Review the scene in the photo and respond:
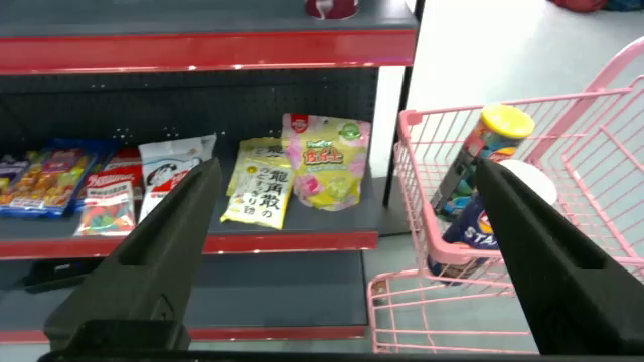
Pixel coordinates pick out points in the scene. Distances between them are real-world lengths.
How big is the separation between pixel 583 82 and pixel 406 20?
231.6cm

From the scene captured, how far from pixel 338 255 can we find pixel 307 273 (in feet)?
0.382

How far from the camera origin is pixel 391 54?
0.385m

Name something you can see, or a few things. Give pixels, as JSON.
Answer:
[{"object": "cart", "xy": [418, 181]}]

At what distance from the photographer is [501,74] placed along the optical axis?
210.7cm

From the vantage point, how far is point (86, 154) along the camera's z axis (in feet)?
2.668

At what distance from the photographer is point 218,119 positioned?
0.824 m

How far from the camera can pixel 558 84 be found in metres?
2.046

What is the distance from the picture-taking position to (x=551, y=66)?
84.73 inches

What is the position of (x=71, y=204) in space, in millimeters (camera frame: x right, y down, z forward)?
(-546, 50, 734)

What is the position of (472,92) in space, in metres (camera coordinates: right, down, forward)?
(0.936, -0.547, 1.997)

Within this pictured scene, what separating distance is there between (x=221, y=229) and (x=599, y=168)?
175.0 cm

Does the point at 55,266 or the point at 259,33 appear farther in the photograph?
the point at 55,266

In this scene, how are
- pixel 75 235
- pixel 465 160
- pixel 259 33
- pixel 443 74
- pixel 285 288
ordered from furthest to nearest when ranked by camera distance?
pixel 443 74 → pixel 285 288 → pixel 75 235 → pixel 465 160 → pixel 259 33

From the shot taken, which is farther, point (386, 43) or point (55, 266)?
point (55, 266)

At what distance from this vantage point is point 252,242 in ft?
2.289

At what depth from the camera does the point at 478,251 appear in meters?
0.397

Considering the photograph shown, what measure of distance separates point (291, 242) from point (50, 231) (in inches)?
19.90
